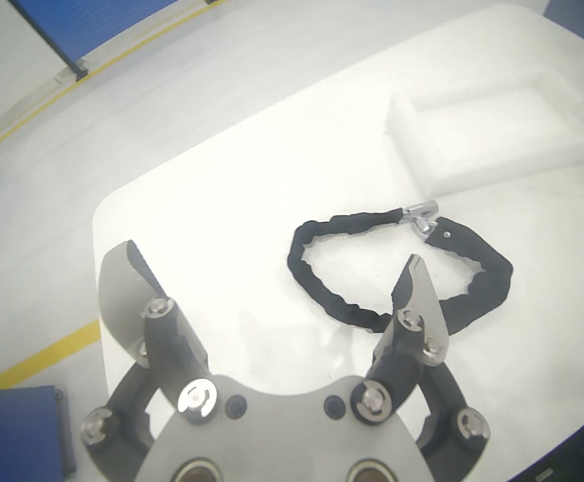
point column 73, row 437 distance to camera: 0.84 m
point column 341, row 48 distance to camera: 1.42 m
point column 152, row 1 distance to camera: 1.87 m
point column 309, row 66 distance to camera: 1.41 m
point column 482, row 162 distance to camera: 0.27 m
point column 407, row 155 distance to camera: 0.33 m
